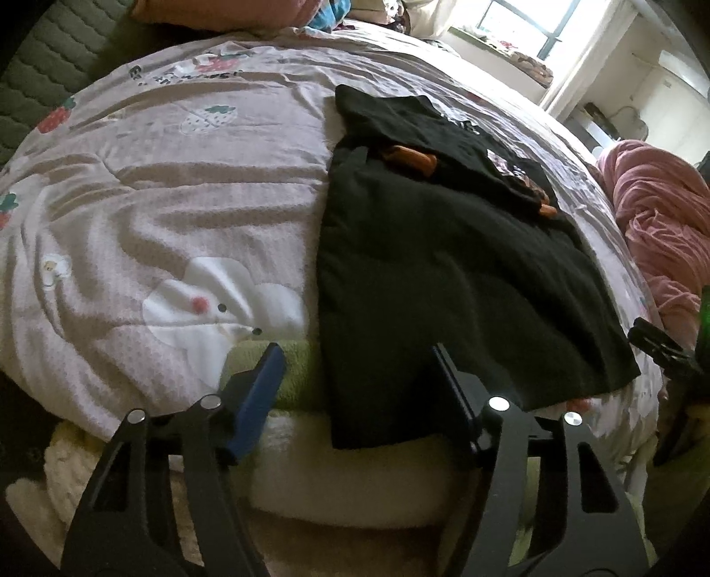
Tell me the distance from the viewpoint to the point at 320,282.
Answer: 15.7 cm
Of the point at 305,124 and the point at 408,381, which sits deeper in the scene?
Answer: The point at 305,124
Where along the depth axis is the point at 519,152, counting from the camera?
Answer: 46.7 cm
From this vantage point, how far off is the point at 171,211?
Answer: 14.9 cm
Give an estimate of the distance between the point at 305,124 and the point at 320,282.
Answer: 21.5 cm
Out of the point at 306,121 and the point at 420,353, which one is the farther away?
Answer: The point at 306,121
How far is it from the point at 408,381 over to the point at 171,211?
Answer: 17.8 cm
